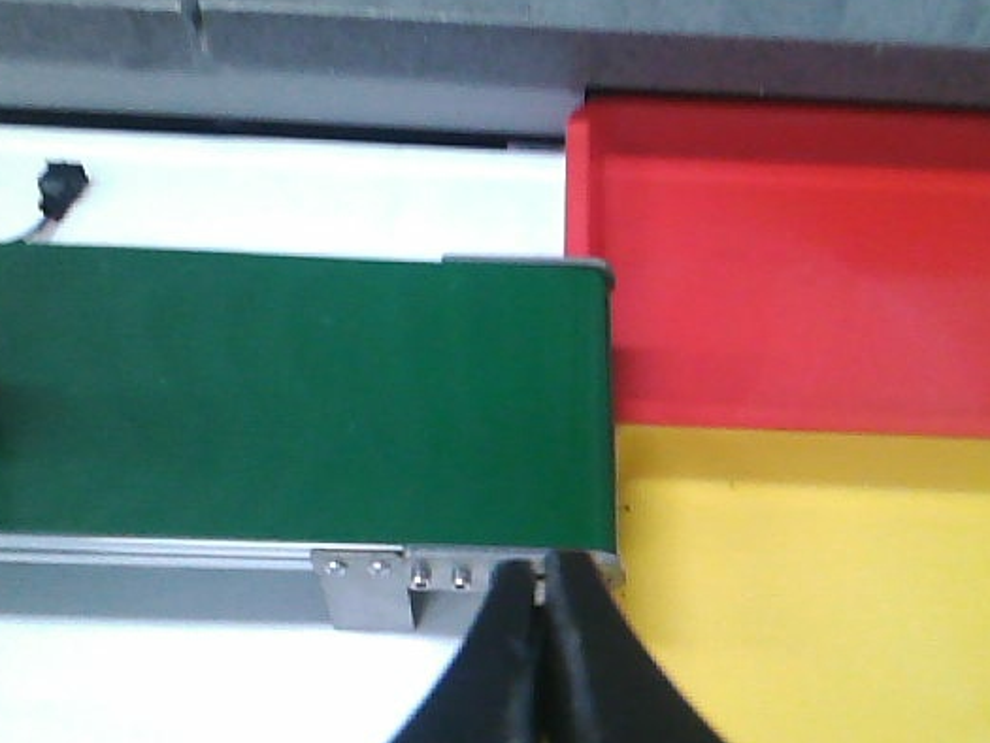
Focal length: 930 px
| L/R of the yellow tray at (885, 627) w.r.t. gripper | right |
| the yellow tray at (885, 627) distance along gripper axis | 23.4 centimetres |
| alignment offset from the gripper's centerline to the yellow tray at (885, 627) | 14.0 centimetres to the right; 16.5 centimetres down |
